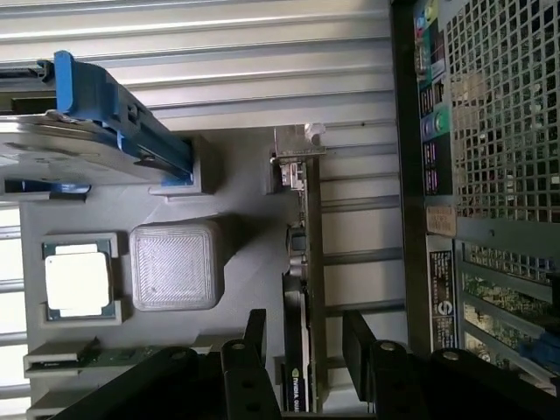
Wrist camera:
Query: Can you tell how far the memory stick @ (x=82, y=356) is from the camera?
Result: About 233 millimetres
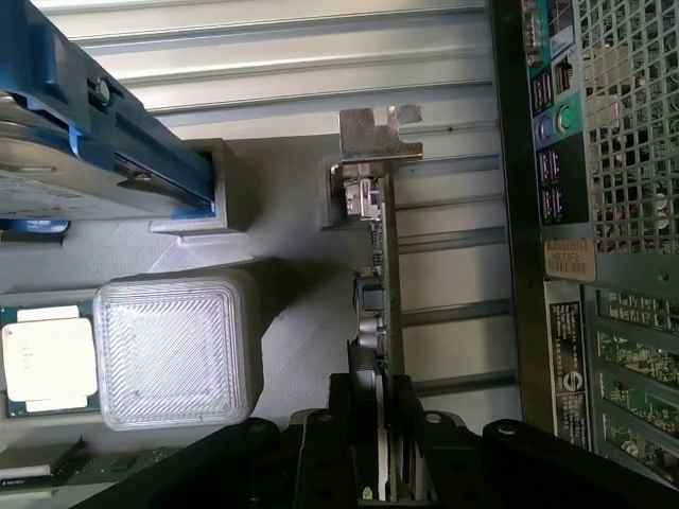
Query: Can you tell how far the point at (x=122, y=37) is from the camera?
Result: About 217 millimetres
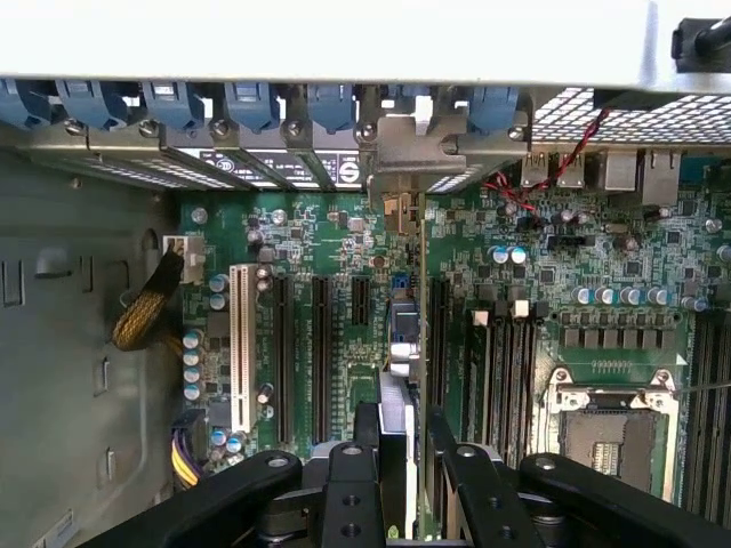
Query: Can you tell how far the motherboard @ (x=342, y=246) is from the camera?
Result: About 235 millimetres
